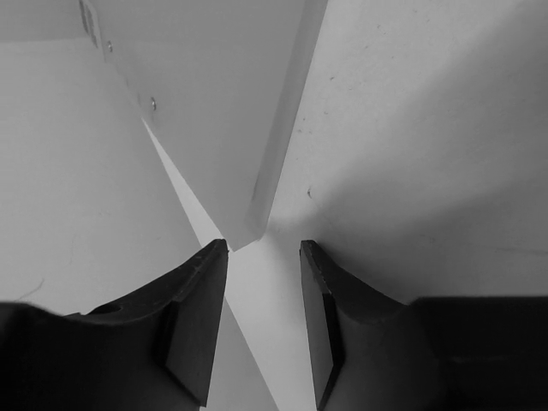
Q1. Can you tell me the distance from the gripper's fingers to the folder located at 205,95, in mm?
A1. The separation between the fingertips and the folder located at 205,95 measures 85 mm.

